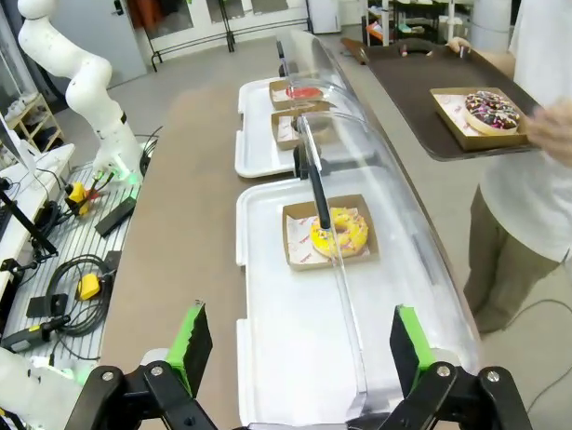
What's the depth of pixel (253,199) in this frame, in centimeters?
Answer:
64.8
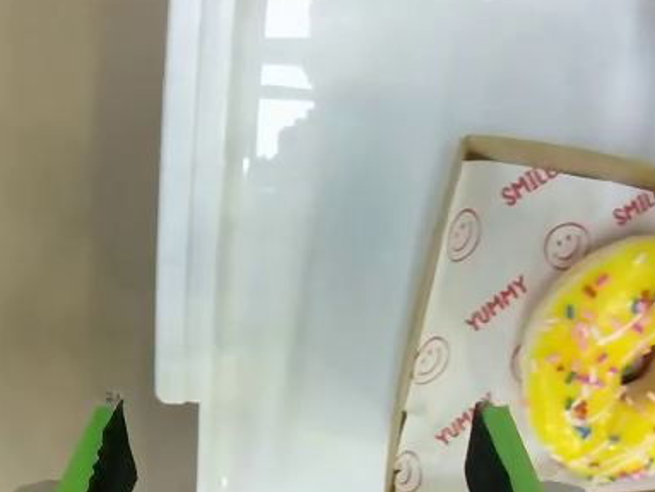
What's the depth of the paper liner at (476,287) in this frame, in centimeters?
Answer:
21.5
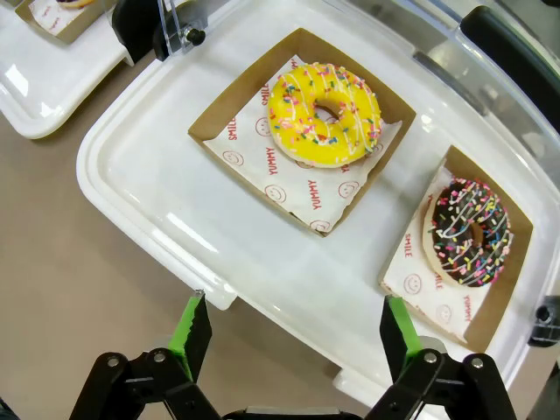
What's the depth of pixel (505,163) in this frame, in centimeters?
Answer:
29.5
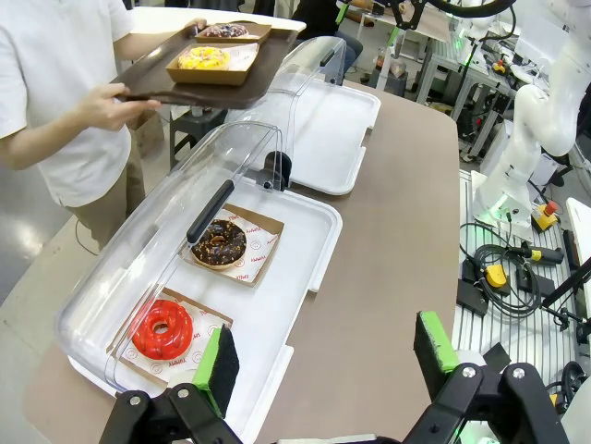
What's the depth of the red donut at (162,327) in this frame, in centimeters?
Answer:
42.7
